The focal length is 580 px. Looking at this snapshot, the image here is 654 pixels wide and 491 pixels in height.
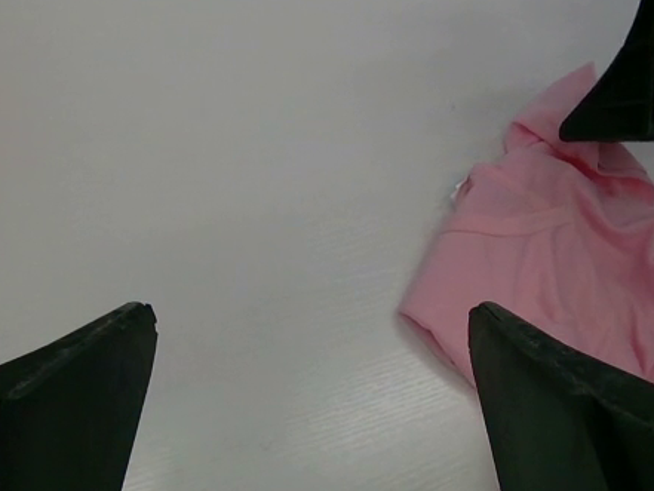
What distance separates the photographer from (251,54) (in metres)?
0.455

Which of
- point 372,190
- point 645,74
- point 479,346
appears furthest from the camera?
point 372,190

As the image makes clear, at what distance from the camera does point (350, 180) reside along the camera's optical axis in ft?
1.381

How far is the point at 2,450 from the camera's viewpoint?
0.082m

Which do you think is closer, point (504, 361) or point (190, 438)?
point (504, 361)

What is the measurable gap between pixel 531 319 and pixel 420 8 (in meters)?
0.302

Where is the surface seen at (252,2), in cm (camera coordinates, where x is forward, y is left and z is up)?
(48.0, 6.1, 20.1)

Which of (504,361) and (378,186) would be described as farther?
(378,186)

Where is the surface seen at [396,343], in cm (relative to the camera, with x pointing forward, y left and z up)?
(37.2, -4.5, -6.3)

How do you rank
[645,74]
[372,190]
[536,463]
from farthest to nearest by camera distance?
[372,190]
[645,74]
[536,463]

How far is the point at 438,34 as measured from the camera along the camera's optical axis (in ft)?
1.675

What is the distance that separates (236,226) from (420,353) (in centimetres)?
14.6

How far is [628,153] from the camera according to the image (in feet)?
1.471

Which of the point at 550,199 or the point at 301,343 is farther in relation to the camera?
the point at 550,199

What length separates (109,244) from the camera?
0.361m

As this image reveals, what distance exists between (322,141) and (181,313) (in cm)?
16.6

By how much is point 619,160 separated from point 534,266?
11.8cm

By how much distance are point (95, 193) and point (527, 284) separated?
0.967 ft

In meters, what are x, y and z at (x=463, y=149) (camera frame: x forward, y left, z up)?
(0.457, -0.108, 0.076)

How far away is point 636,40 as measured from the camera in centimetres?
35.7

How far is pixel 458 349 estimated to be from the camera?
364 millimetres

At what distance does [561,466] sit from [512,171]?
36.7 cm

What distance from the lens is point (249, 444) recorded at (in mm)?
326
